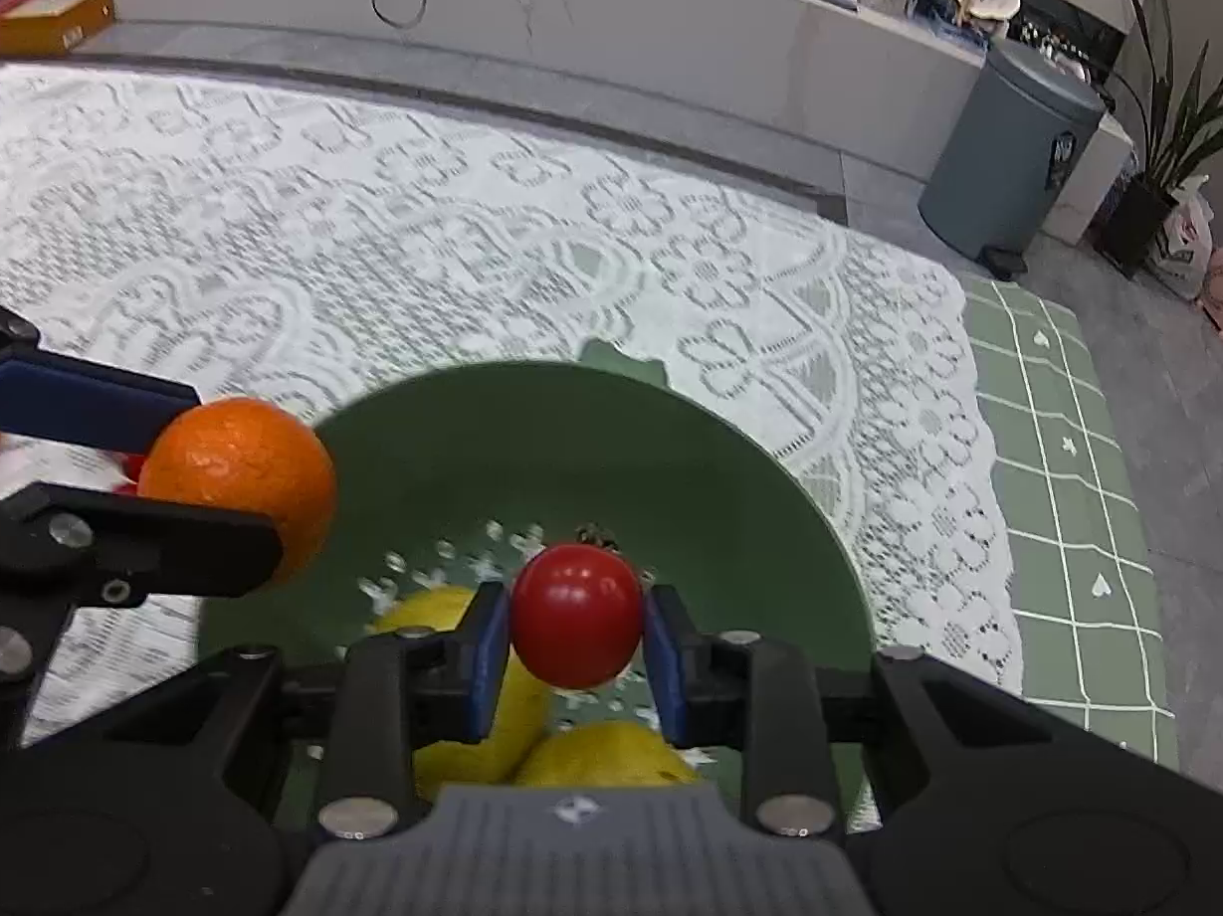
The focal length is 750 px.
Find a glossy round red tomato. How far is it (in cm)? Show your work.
Location: (576, 598)
Endpoints: (576, 543), (576, 688)
Size in the image = 688 - 543 = 145 px
Actual size ≈ 2.9 cm
Depth = focal length × actual size / size in the image = 750 × 2.9 / 145 = 15.0 cm
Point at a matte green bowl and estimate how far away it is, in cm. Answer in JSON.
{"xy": [460, 467], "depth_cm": 27.1}
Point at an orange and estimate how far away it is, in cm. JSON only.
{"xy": [239, 454], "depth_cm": 13.5}
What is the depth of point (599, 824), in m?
0.05
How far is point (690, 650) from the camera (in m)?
0.11
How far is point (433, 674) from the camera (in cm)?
9.9
